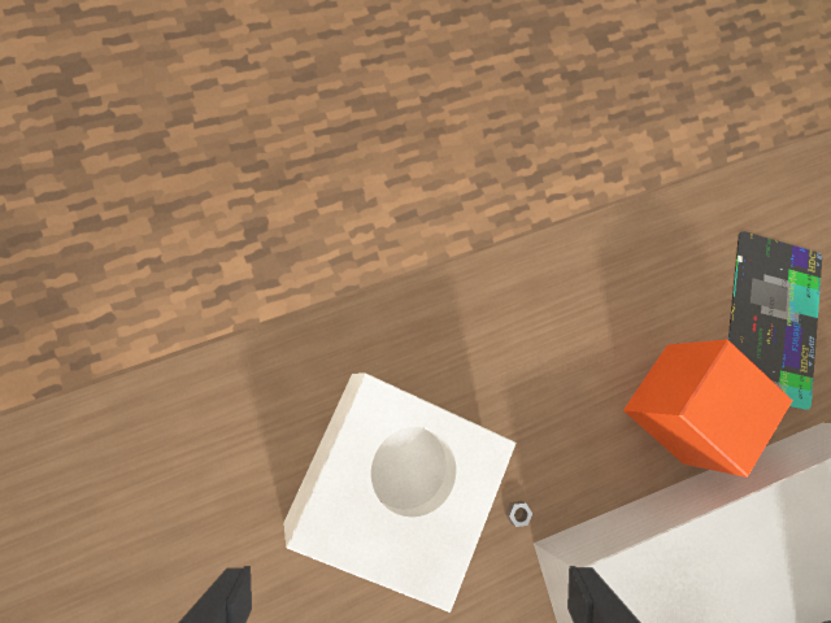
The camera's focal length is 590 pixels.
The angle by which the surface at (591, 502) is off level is 0°.
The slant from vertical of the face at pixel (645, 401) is 0°.
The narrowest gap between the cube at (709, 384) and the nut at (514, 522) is 66 millimetres.
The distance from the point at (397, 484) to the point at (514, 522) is 63 millimetres.
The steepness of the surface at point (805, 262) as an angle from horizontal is 0°.
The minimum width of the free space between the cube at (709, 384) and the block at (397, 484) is 71 millimetres.
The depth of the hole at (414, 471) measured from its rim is 13 millimetres.
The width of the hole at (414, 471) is 33 millimetres.
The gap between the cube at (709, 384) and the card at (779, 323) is 3 millimetres.
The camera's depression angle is 75°.
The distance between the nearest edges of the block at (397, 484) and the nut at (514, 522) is 23 millimetres.
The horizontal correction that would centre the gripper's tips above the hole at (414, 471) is 26 millimetres.
